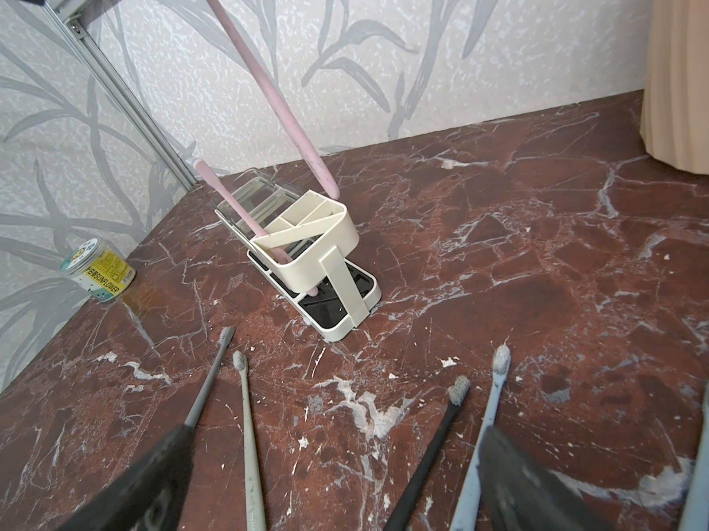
Taking pixel 228,194 as the reference, the counter at 516,275 is farther away by 4.9 cm.
Taking the toothbrush holder at 309,257 as the reference, pixel 427,52 is farther away by 23.0 cm.
Taking the black toothbrush at 428,455 as the reference, pixel 401,275 is farther away by 12.5 cm.
The pale blue toothbrush at 492,399 lies at roughly 23.3 cm from the camera.
Between pixel 90,344 and pixel 262,444, the one lying at greater depth is pixel 90,344.
The camera is separated from pixel 598,481 by 19.3 cm.
Seen from the camera, pixel 685,52 lies at a depth of 26.2 cm.
